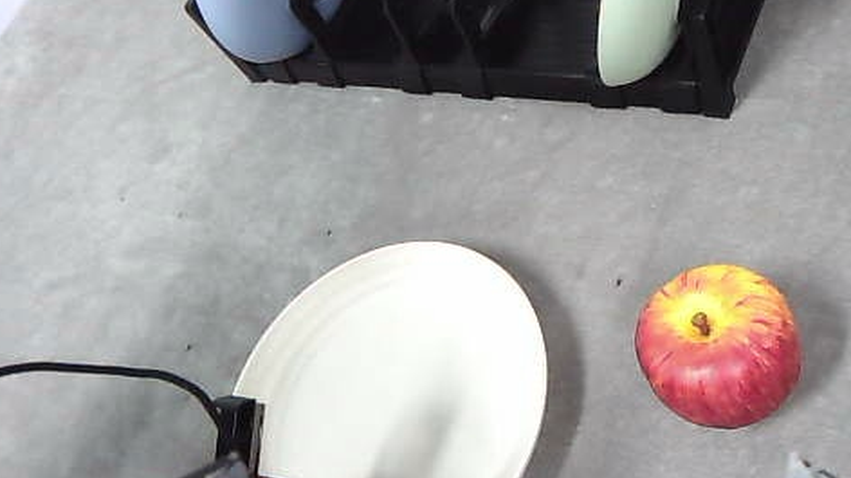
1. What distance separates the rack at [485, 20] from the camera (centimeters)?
Approximately 53.9 centimeters.
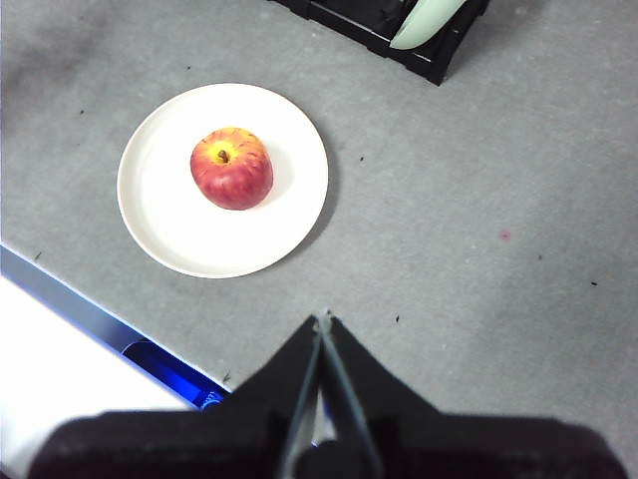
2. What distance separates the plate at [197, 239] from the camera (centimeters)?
Approximately 43.5 centimeters.
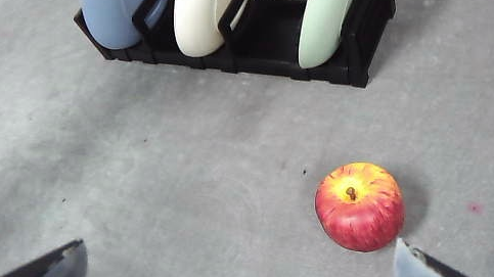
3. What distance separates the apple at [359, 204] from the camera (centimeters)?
Approximately 36.8 centimeters.
